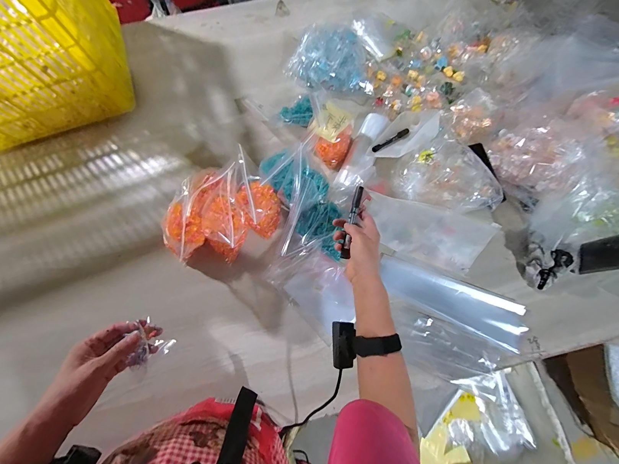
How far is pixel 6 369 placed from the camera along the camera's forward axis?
20.56 inches

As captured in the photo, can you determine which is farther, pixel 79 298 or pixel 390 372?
pixel 79 298

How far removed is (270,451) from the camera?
426mm

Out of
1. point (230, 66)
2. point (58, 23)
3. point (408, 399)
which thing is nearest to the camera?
point (408, 399)

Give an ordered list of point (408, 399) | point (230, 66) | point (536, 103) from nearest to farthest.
point (408, 399) < point (536, 103) < point (230, 66)

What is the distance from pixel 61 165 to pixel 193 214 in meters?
0.421

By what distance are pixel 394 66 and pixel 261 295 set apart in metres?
0.718

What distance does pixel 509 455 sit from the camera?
3.125 ft

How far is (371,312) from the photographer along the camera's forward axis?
1.262 feet

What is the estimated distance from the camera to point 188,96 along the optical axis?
2.411 feet

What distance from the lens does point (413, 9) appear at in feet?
2.688

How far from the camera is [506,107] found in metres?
0.666

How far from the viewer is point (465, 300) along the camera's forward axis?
55.7 cm

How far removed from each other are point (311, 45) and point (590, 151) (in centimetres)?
66.2

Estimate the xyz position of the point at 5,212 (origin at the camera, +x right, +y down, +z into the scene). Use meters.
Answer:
(-0.732, -0.047, 0.627)

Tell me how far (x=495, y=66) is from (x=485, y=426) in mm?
1211

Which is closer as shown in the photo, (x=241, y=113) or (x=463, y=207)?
(x=463, y=207)

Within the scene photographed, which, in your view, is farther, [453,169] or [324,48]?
[324,48]

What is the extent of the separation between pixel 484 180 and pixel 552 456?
1.043m

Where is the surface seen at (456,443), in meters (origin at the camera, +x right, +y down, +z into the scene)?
(0.557, 0.801, 0.988)

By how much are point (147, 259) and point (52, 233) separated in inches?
9.35

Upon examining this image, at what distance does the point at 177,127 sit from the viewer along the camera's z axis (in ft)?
2.337

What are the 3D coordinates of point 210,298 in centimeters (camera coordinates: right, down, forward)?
(-22.1, 14.9, 58.6)
